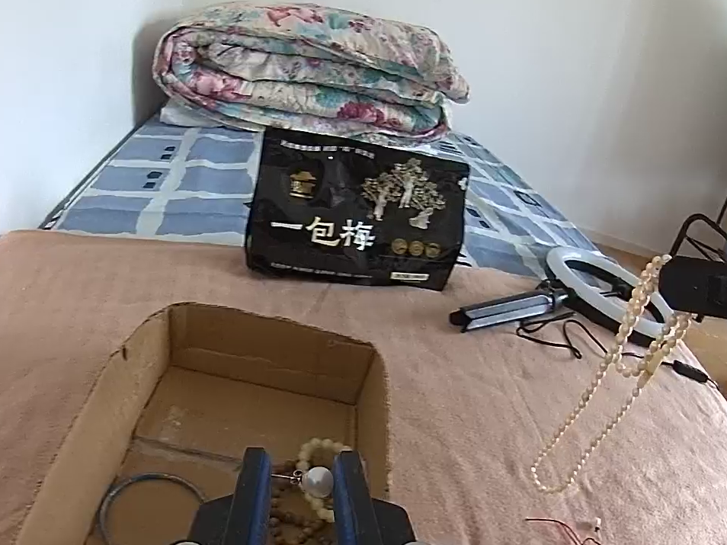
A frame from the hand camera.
<question>Swinging the camera to the left, is the cardboard box at [201, 384] lost from view later or earlier than the middle of the current shot?</question>
<answer>later</answer>
<question>Where should a robot be, right or left of the cardboard box at [201, 384], to push it away from the side edge of the picture it's nearest?</question>
<answer>left</answer>
